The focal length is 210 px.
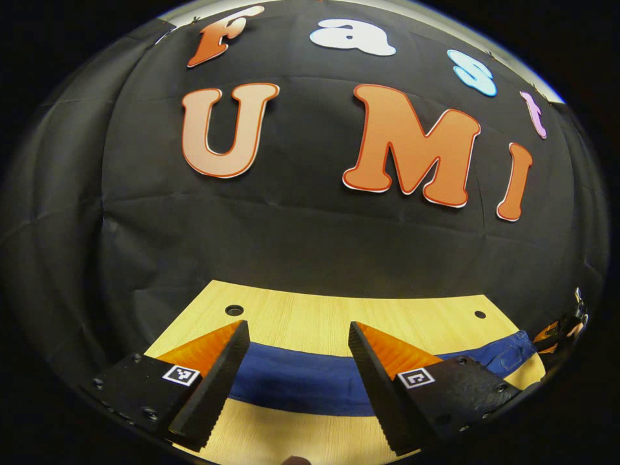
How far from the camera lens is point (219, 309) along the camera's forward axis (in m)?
0.541

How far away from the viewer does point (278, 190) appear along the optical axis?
20.20 inches

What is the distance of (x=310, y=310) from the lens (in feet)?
1.971

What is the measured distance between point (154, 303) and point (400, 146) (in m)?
0.959

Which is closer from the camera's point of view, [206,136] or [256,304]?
[206,136]

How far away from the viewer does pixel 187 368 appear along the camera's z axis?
64mm

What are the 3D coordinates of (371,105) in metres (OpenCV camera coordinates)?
(0.152, -0.348, 0.396)

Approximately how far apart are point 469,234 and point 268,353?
0.718m

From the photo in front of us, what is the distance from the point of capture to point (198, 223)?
1.809 ft

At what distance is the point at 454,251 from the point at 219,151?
2.622 feet

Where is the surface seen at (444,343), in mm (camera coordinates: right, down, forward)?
(401, 367, 428)

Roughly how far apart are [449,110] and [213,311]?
948 mm

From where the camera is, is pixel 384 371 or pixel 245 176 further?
pixel 245 176

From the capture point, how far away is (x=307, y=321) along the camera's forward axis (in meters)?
0.548

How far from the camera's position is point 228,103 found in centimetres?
40.7

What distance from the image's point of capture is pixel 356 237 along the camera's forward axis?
57.0 cm

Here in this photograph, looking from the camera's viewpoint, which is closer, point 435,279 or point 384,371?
point 384,371
